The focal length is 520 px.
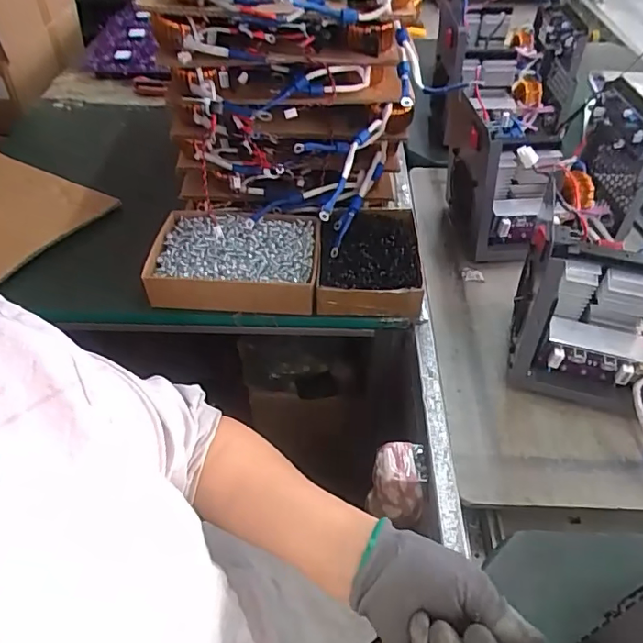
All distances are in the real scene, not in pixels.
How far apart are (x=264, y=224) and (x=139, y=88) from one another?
0.576 m

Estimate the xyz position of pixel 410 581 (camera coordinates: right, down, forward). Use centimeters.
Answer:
(6.1, 17.7, 35.1)

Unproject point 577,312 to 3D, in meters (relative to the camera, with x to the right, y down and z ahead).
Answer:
(0.280, -0.010, 0.561)

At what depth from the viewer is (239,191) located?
71.5cm

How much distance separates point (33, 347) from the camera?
0.277 metres

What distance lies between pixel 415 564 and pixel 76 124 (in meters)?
1.058

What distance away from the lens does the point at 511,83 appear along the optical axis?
925 mm

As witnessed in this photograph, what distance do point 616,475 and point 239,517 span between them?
0.368 m

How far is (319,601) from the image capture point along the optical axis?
1.795 ft

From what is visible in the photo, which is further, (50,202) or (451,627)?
(50,202)

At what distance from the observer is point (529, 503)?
486 mm

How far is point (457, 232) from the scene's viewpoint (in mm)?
741

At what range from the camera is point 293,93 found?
61.5 centimetres

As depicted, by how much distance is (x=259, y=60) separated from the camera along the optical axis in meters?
0.591

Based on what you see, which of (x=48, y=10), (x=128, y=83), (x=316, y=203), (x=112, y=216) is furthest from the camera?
(x=48, y=10)

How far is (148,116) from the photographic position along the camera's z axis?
103.0 cm

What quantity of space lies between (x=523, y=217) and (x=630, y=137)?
0.492 feet

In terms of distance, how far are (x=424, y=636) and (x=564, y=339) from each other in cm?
33.9

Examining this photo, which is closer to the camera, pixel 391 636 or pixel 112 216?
pixel 391 636

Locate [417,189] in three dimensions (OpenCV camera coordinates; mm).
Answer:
(160, -219, 854)

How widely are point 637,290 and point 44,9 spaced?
53.87 inches

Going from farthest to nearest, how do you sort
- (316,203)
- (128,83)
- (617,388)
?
(128,83), (316,203), (617,388)

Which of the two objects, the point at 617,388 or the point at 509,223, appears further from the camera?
the point at 509,223
